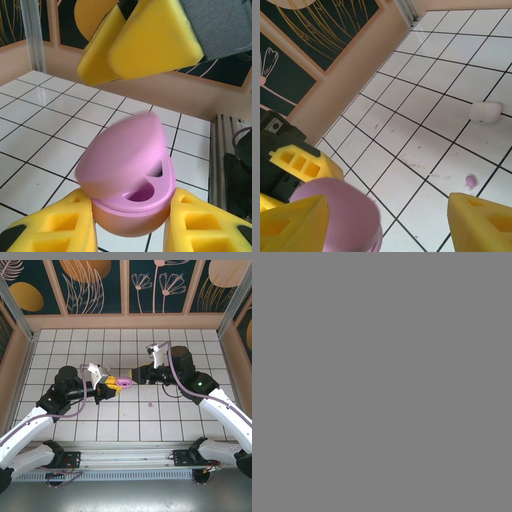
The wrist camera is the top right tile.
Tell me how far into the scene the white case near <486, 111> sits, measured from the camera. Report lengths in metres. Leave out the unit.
0.421

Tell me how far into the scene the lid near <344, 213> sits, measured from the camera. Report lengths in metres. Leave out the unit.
0.120

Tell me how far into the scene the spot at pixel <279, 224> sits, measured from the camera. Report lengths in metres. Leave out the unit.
0.071

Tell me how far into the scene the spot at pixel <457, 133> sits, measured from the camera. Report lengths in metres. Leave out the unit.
0.451

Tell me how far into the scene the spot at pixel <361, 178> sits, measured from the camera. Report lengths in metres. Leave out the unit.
0.530

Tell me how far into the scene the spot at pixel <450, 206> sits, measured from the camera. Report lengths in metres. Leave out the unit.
0.088

